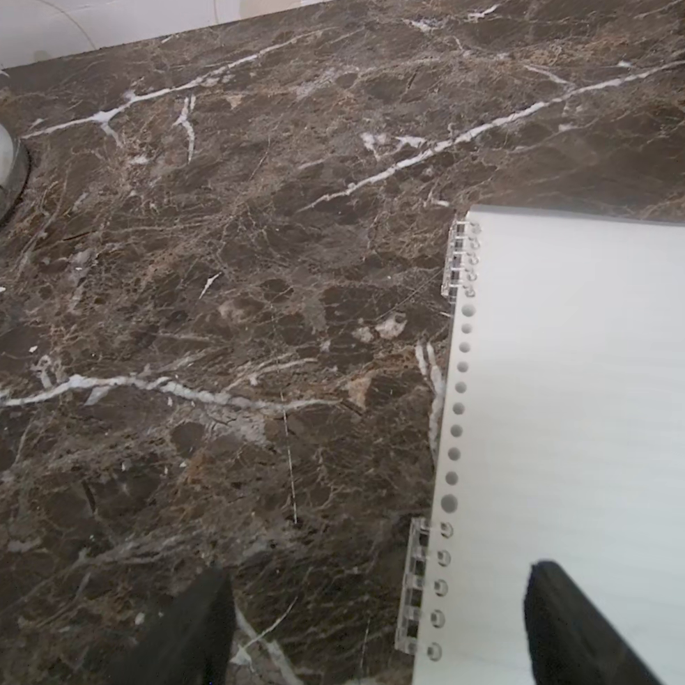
- How far back from the lens is the small notebook at pixel (x=635, y=450)? Measure in m. Roughly is fine. Answer in a sentence.
- By my estimate, the small notebook at pixel (x=635, y=450) is 0.19 metres from the camera.
- Camera view: the small notebook at pixel (x=635, y=450) left or right of the gripper? Answer in a sentence.
- Relative to the end effector, the small notebook at pixel (x=635, y=450) falls on the right.
